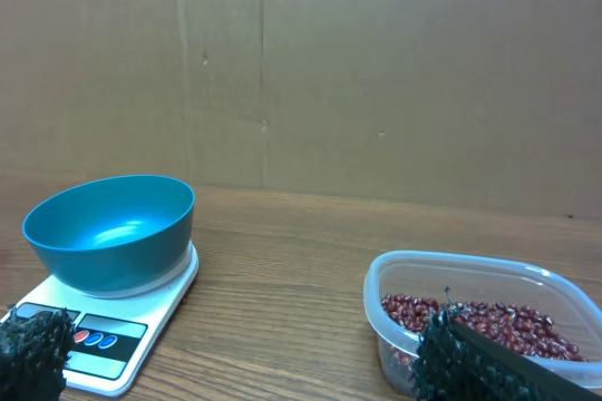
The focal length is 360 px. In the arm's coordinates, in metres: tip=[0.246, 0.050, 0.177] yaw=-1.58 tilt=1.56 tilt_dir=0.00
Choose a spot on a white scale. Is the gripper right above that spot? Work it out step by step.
White scale: at (119, 323)
Where the gripper would land: below the picture
Gap right in the picture ≈ -0.124 m
Gap up in the picture ≈ 0.178 m
Picture right, in the arm's axes = (cos(yaw), sin(yaw)) = (cos(-1.58), sin(-1.58)) = (-0.009, -1.000)
Picture up, in the arm's axes = (-sin(yaw), cos(yaw)) = (1.000, -0.009)
Move = gap right * picture right + gap up * picture up = -0.124 * (-0.009, -1.000) + 0.178 * (1.000, -0.009) = (0.179, 0.122) m
Target = tip + move = (0.246, 0.050) + (0.179, 0.122) = (0.425, 0.172) m
Length of the move = sqrt(0.179^2 + 0.122^2) = 0.217 m
Lined up (within 0.02 m)? 0.217 >= 0.02, so no
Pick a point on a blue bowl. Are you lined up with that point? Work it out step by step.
Blue bowl: at (107, 232)
Where the gripper would land: below the picture
Gap right in the picture ≈ -0.176 m
Gap up in the picture ≈ 0.302 m
Picture right, in the arm's axes = (cos(yaw), sin(yaw)) = (cos(-1.58), sin(-1.58)) = (-0.009, -1.000)
Picture up, in the arm's axes = (-sin(yaw), cos(yaw)) = (1.000, -0.009)
Move = gap right * picture right + gap up * picture up = -0.176 * (-0.009, -1.000) + 0.302 * (1.000, -0.009) = (0.304, 0.173) m
Target = tip + move = (0.246, 0.050) + (0.304, 0.173) = (0.550, 0.223) m
Length of the move = sqrt(0.304^2 + 0.173^2) = 0.350 m
Lined up (within 0.02 m)? 0.350 >= 0.02, so no
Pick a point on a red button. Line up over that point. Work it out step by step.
Red button: at (81, 334)
Where the gripper would land: below the picture
Gap right in the picture ≈ -0.155 m
Gap up in the picture ≈ 0.167 m
Picture right, in the arm's axes = (cos(yaw), sin(yaw)) = (cos(-1.58), sin(-1.58)) = (-0.009, -1.000)
Picture up, in the arm's axes = (-sin(yaw), cos(yaw)) = (1.000, -0.009)
Move = gap right * picture right + gap up * picture up = -0.155 * (-0.009, -1.000) + 0.167 * (1.000, -0.009) = (0.168, 0.153) m
Target = tip + move = (0.246, 0.050) + (0.168, 0.153) = (0.414, 0.203) m
Length of the move = sqrt(0.168^2 + 0.153^2) = 0.227 m
Lined up to begin with (within 0.02 m)? 0.227 >= 0.02, so no
